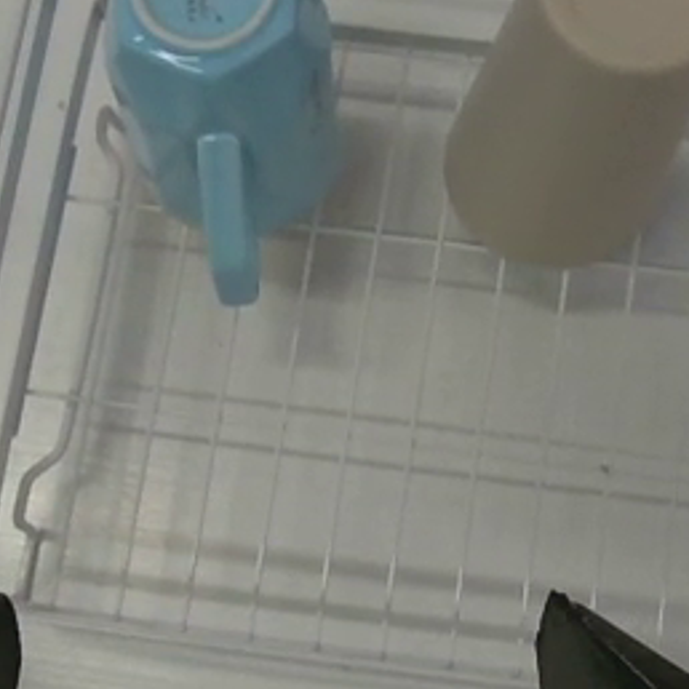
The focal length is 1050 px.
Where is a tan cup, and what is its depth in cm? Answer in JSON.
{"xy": [570, 126], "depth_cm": 33.2}
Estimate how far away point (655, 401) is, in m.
0.463
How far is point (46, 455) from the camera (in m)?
0.463
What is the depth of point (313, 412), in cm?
46.6
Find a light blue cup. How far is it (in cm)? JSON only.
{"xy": [220, 22], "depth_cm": 32.5}
